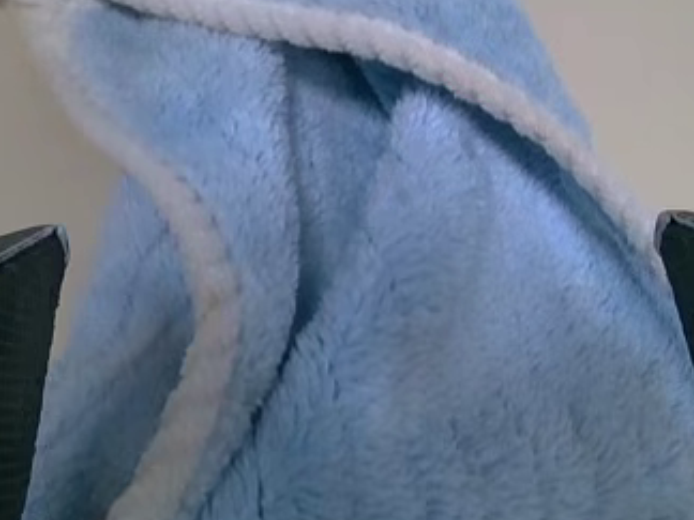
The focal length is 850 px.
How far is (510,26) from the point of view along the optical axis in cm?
16.2

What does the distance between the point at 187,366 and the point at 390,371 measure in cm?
2.7

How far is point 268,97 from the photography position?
14.2cm

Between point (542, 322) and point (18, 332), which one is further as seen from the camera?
point (542, 322)

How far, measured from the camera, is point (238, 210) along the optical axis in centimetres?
12.3

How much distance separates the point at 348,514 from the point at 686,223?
54 millimetres

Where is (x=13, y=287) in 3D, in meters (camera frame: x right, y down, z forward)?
(-0.034, 0.003, 0.084)

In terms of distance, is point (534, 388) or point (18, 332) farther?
point (534, 388)

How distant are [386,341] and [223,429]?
0.082ft

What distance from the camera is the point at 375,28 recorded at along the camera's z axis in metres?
0.154

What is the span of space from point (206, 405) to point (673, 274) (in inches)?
2.32

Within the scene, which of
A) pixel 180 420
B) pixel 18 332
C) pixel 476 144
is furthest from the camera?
pixel 476 144

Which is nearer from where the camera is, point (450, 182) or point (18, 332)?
point (18, 332)

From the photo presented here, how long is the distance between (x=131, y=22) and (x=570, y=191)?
0.312 ft

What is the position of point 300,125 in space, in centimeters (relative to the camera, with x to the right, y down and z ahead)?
(-0.8, -2.3, 14.5)

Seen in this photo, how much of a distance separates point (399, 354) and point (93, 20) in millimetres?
112

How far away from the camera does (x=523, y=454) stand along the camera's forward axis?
11.3cm

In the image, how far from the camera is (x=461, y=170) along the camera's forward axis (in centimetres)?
13.7

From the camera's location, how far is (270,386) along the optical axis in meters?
0.114

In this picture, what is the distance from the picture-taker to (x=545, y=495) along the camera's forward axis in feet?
0.380

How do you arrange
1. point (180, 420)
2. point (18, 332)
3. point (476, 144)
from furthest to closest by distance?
point (476, 144) → point (180, 420) → point (18, 332)

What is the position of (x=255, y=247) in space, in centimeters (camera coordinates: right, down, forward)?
(-1.3, -0.2, 12.0)

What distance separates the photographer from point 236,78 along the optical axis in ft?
0.476
